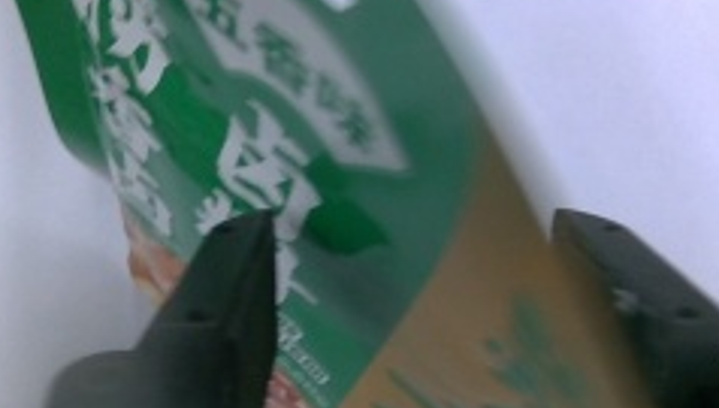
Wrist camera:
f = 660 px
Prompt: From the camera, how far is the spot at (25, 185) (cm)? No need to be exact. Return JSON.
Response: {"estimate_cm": 28}

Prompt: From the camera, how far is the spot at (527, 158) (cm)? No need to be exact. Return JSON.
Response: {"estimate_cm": 28}

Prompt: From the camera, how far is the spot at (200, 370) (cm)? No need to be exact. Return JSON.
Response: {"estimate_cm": 7}

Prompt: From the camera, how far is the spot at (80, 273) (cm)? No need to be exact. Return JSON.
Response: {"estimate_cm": 26}

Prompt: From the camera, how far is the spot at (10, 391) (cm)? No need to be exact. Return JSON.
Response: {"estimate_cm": 25}

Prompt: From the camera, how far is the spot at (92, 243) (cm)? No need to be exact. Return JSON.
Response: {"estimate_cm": 27}

